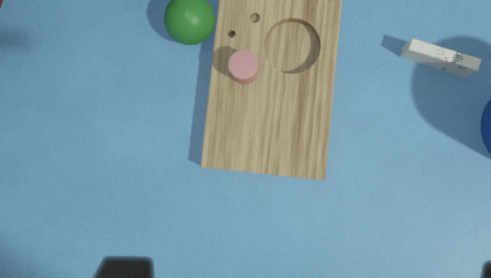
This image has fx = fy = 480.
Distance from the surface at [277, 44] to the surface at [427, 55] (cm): 12.3
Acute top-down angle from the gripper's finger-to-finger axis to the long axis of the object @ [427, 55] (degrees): 18
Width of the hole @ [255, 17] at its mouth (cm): 0.9
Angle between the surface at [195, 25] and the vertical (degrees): 51
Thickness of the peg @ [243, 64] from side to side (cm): 2.3
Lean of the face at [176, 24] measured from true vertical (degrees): 54
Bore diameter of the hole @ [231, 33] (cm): 0.7
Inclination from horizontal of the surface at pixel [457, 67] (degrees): 89
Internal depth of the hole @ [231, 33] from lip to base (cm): 1.1
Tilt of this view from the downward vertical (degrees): 5
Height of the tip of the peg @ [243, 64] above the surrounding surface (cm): 2.4
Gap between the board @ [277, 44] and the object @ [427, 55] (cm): 5.6
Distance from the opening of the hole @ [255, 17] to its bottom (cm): 0.5
